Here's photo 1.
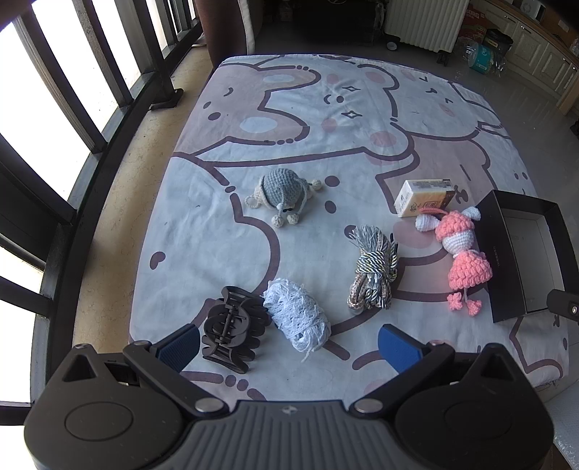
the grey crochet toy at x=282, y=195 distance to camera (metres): 0.31
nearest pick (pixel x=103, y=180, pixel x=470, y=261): pixel x=470, y=261
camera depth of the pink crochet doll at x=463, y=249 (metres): 0.29
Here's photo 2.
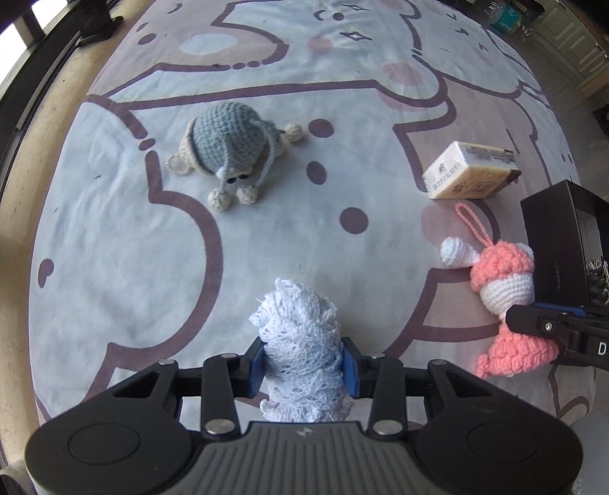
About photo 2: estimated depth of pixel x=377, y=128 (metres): 0.22
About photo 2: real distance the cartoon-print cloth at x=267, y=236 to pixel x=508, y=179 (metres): 0.20
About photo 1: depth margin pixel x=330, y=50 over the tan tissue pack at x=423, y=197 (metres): 0.53
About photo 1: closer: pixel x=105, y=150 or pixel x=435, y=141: pixel x=105, y=150
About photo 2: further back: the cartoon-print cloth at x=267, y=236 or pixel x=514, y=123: pixel x=514, y=123
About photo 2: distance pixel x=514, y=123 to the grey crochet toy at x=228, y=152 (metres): 0.37
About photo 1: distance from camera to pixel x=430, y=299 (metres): 0.31
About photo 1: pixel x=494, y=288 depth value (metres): 0.29
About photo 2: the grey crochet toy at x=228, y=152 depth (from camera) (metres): 0.15
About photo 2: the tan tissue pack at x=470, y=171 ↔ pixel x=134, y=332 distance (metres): 0.26
